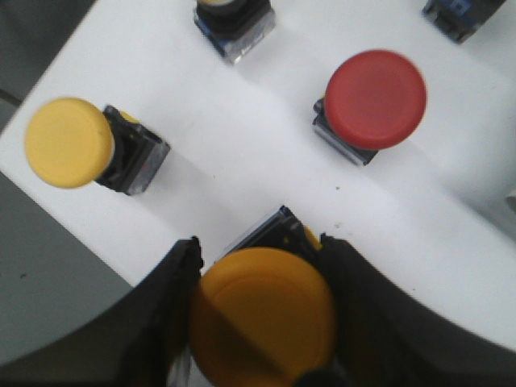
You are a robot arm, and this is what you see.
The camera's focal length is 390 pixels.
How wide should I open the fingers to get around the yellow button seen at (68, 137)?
roughly 3.7 centimetres
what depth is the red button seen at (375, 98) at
roughly 15.4 centimetres
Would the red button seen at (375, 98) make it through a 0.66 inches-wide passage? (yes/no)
no
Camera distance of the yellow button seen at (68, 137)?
roughly 16.6 centimetres
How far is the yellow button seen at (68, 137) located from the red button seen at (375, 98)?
roughly 12.6 centimetres
